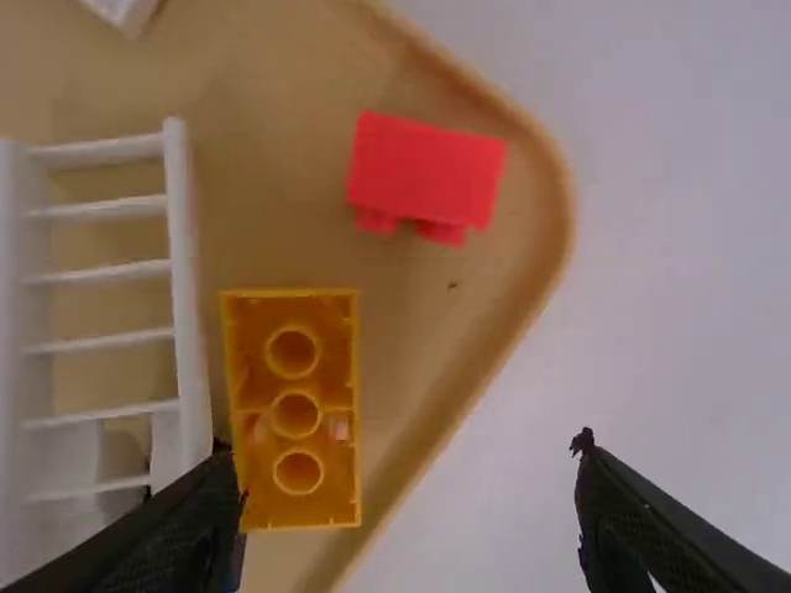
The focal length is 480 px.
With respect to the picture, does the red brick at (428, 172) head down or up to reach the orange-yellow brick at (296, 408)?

down

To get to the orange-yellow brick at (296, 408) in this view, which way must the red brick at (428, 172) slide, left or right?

left

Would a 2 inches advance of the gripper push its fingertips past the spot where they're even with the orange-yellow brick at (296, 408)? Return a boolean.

true

